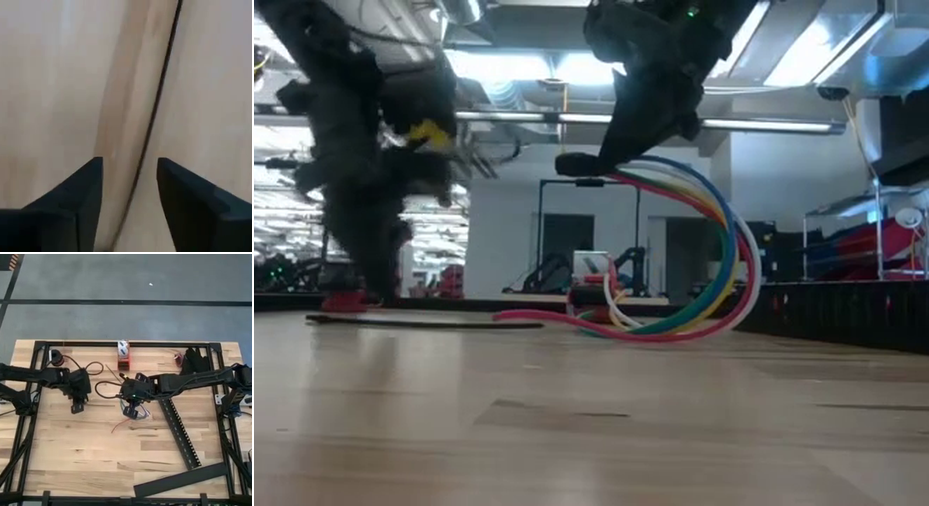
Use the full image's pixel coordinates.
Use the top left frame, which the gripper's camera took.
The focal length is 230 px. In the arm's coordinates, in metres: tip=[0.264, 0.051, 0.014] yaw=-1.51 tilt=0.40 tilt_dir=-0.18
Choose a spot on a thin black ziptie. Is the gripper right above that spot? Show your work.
Thin black ziptie: at (161, 83)
Spot straight below the gripper: (126, 164)
Error right in the image ≈ 0.021 m
Error up in the image ≈ 0.045 m
Image right, in the arm's axes = (cos(yaw), sin(yaw)) = (cos(-1.51), sin(-1.51)) = (0.061, -0.998)
Image up, in the arm's axes = (-sin(yaw), cos(yaw)) = (0.998, 0.061)
Move = error right × image right + error up × image up = 0.021 × (0.061, -0.998) + 0.045 × (0.998, 0.061) = (0.046, -0.018) m
Goal = tip + move = (0.264, 0.051) + (0.046, -0.018) = (0.310, 0.033) m
Length of the move = √(0.046² + (-0.018)²) = 0.049 m
Lined up (within 0.02 m)? 0.049 ≥ 0.02, so no
